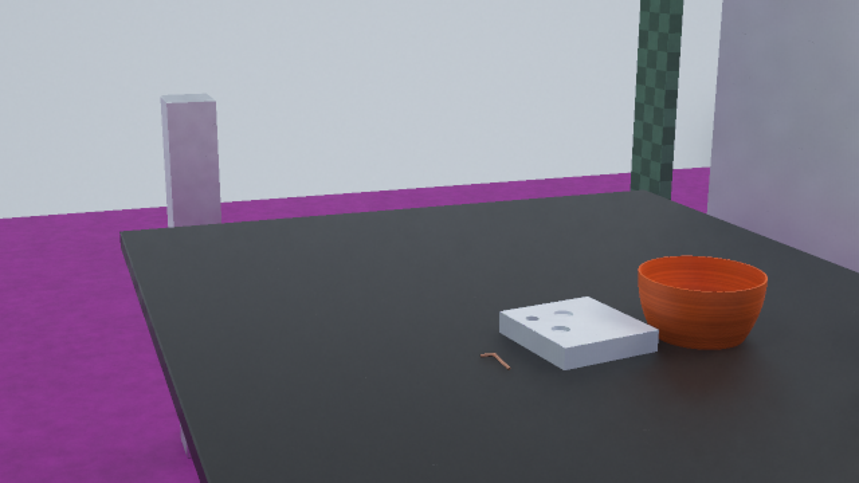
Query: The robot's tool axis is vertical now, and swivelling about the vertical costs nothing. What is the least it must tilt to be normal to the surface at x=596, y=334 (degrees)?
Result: 1
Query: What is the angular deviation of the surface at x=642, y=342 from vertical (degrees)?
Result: 0
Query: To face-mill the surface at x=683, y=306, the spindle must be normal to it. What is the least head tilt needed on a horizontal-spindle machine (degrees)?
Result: 7
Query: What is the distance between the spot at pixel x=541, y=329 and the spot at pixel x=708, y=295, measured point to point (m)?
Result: 0.186
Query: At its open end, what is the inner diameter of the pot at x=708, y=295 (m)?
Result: 0.142
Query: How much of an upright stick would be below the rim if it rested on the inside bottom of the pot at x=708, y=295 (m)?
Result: 0.072
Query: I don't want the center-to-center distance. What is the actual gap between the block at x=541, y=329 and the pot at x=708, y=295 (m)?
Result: 0.015
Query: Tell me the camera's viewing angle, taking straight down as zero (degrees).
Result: 75
